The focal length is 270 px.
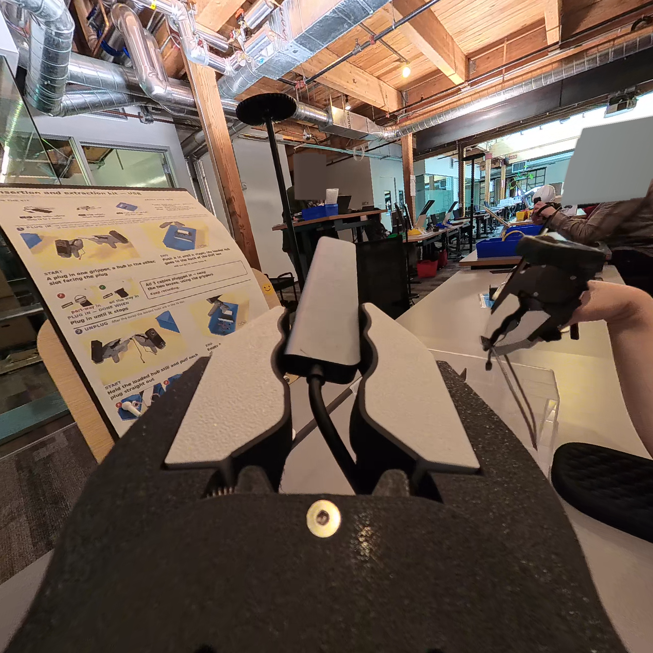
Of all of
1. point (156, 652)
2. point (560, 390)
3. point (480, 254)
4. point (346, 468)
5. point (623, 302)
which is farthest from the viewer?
point (480, 254)

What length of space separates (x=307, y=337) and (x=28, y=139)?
11.192 feet

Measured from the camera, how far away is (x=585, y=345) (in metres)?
0.769

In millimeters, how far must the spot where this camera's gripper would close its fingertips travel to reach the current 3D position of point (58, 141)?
4449

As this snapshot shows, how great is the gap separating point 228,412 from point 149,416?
20 millimetres

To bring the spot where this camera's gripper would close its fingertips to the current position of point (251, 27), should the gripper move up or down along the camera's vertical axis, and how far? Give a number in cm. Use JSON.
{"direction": "up", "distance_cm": 255.0}

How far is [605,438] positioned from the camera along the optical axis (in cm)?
44.5

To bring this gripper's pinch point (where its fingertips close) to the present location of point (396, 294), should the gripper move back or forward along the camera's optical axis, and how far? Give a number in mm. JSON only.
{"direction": "forward", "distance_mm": 1643}

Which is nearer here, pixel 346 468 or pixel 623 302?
pixel 346 468

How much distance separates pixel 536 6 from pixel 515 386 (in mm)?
6046

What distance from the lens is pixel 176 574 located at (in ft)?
0.139

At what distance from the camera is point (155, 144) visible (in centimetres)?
343.0

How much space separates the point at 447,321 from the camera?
1.094 m

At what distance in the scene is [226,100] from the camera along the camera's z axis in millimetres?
3046

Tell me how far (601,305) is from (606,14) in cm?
652.2

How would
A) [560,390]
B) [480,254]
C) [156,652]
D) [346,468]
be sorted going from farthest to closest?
1. [480,254]
2. [560,390]
3. [346,468]
4. [156,652]

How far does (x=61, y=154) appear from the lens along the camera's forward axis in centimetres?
300.7

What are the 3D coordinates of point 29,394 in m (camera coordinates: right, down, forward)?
(-3.082, 0.704, 2.842)

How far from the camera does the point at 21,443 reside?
1.987 metres

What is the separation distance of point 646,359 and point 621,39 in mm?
6121

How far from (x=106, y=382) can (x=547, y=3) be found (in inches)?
214.90

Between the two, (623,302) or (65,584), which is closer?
(65,584)

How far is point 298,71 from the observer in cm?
353.6

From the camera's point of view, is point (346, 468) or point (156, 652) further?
point (346, 468)

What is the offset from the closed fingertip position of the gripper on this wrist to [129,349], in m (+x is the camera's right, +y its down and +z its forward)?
(-0.259, 0.038, 0.217)

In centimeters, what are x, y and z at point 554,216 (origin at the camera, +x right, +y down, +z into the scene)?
(143.3, -69.0, 171.9)

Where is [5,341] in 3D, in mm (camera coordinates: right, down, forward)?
(-4879, 230, 4161)
